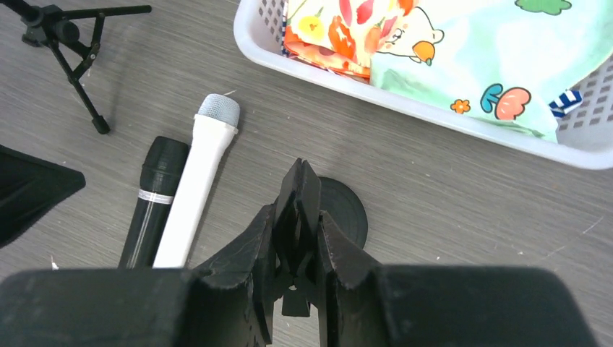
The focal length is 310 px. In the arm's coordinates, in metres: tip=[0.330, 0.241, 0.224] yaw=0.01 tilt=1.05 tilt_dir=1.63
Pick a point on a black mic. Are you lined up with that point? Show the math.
Black mic: pixel (169, 151)
Going straight down, the gripper lands at: (296, 215)
Gap right in the image ≈ -0.156 m
Gap up in the image ≈ 0.080 m
Image right, in the arm's axes = (cos(yaw), sin(yaw)) = (cos(0.01), sin(0.01)) = (1.000, 0.010)
Image up, in the arm's axes = (-sin(yaw), cos(yaw)) = (-0.010, 1.000)
Move = gap right × image right + gap up × image up = -0.156 × (1.000, 0.010) + 0.080 × (-0.010, 1.000) = (-0.157, 0.078) m
Target = tip + move = (0.330, 0.241) + (-0.157, 0.078) = (0.173, 0.319) m
Distance to move = √((-0.157)² + 0.078²) = 0.175 m
Lined up (within 0.02 m)? 0.175 ≥ 0.02, so no
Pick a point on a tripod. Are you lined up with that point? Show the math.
Tripod: pixel (52, 30)
Going straight down, the gripper lands at: (296, 215)
Gap right in the image ≈ -0.266 m
Gap up in the image ≈ 0.198 m
Image right, in the arm's axes = (cos(yaw), sin(yaw)) = (cos(0.01), sin(0.01)) = (1.000, 0.010)
Image up, in the arm's axes = (-sin(yaw), cos(yaw)) = (-0.010, 1.000)
Move = gap right × image right + gap up × image up = -0.266 × (1.000, 0.010) + 0.198 × (-0.010, 1.000) = (-0.268, 0.195) m
Target = tip + move = (0.330, 0.241) + (-0.268, 0.195) = (0.062, 0.436) m
Distance to move = √((-0.268)² + 0.195²) = 0.331 m
Lined up (within 0.02 m)? 0.331 ≥ 0.02, so no
